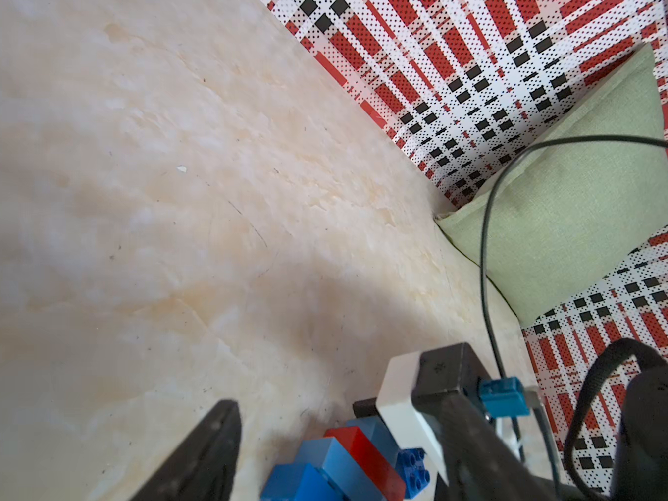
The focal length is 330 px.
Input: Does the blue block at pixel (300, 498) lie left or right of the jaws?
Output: Left.
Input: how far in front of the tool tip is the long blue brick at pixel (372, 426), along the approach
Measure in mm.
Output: 97 millimeters.
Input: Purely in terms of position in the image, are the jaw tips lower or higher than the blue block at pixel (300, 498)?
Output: Higher.
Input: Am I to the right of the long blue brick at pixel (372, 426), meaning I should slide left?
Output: Nope.
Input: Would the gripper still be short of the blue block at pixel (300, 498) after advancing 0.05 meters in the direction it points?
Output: Nope.
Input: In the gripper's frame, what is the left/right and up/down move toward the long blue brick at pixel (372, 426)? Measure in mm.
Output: 25 millimeters to the right, then 149 millimeters down.
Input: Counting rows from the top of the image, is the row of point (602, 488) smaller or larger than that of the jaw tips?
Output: Larger.
